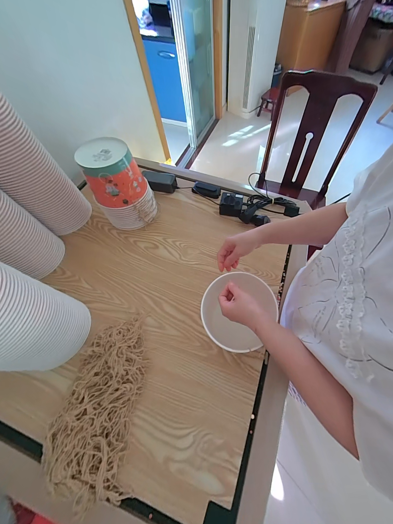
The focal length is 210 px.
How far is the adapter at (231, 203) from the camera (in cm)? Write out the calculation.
Edges: (231, 193), (231, 216)
True span ~ 8.4 cm
Span in pixels = 216 - 193 = 23 px
Distance from the camera = focal length * true span / span in pixels = 210 * 8.4 / 23 = 76.7 cm
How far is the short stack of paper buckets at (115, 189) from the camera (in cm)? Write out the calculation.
Edges: (95, 139), (140, 228)
True span ~ 30.8 cm
Span in pixels = sqrt((140 - 95)**2 + (228 - 139)**2) = 100 px
Distance from the camera = focal length * true span / span in pixels = 210 * 30.8 / 100 = 64.7 cm
